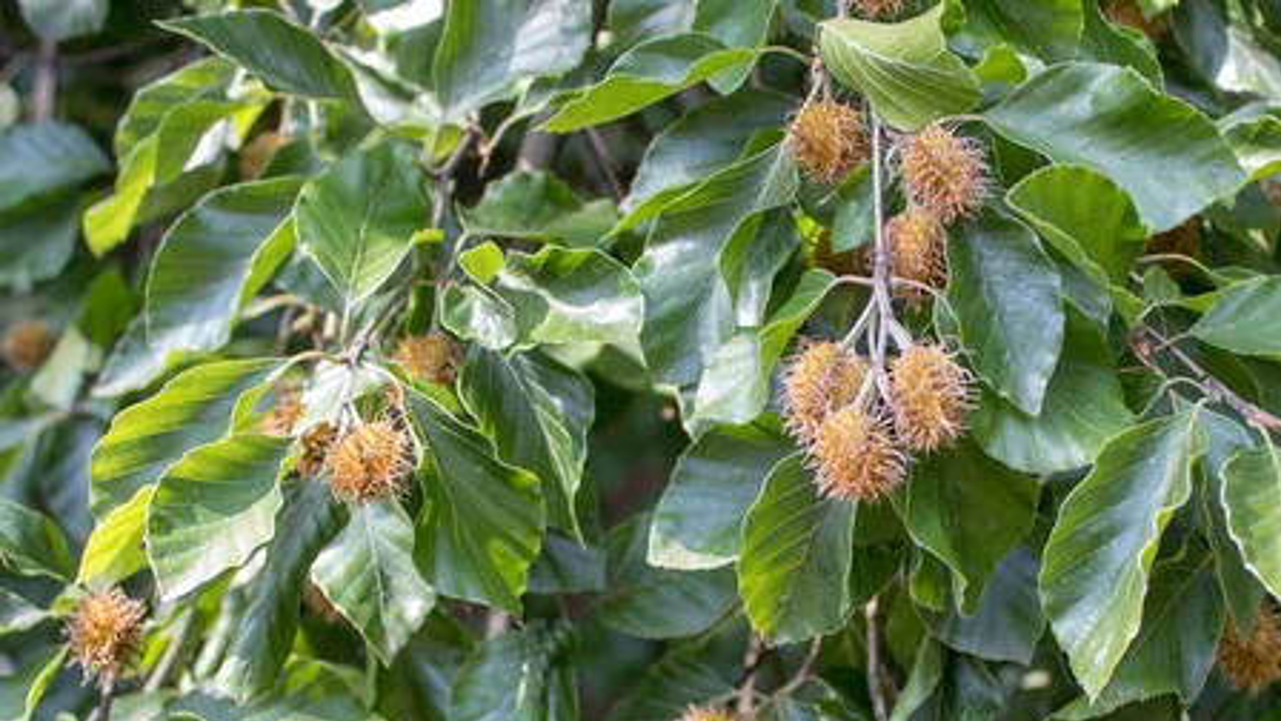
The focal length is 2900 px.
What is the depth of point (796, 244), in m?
0.813
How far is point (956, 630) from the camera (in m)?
0.820
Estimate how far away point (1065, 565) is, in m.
0.736
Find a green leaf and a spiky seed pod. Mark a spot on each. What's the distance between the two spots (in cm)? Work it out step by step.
Green leaf: at (1116, 542), depth ≈ 73.4 cm
Spiky seed pod: at (927, 396), depth ≈ 74.1 cm
Difference across the image ≈ 6.1 cm
Depth difference = 74.1 − 73.4 = 0.7 cm
Total distance = √(difference across the image² + depth difference²) = √(6.1² + 0.7²) = 6.1 cm
